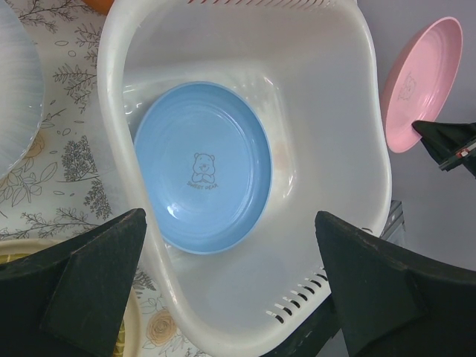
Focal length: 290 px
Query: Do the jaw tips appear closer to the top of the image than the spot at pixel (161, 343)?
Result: Yes.
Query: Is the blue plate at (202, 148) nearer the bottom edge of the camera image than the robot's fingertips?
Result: No.
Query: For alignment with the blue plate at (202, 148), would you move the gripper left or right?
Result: Left.
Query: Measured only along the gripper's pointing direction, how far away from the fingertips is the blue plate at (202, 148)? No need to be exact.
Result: Approximately 176 mm.
